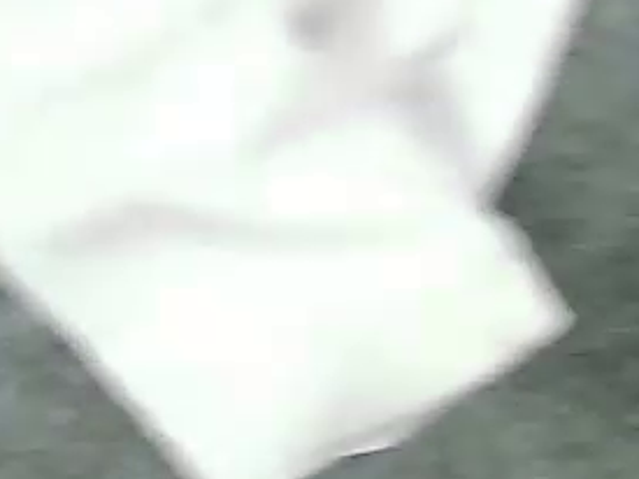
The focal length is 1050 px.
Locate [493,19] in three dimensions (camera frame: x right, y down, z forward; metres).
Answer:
(0.026, -0.033, 0.168)

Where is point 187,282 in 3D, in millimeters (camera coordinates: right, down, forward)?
(-23, 7, 179)

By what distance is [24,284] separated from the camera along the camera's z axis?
178mm

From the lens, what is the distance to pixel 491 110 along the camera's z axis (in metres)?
0.17

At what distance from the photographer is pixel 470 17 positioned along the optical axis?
16.6 centimetres

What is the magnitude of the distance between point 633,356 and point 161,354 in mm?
83

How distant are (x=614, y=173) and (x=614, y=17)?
25 millimetres

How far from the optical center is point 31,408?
0.611 feet

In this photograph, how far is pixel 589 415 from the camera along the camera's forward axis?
0.633 feet

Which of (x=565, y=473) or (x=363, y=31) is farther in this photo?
(x=565, y=473)

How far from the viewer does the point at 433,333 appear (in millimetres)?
183

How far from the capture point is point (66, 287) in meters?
0.18

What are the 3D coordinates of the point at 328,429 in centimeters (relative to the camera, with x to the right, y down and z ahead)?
(0.2, 3.4, 18.9)

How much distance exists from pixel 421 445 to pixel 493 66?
68 millimetres

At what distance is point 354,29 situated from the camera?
167mm

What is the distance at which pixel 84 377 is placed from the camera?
18.4 cm

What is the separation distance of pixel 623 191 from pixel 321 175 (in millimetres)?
50
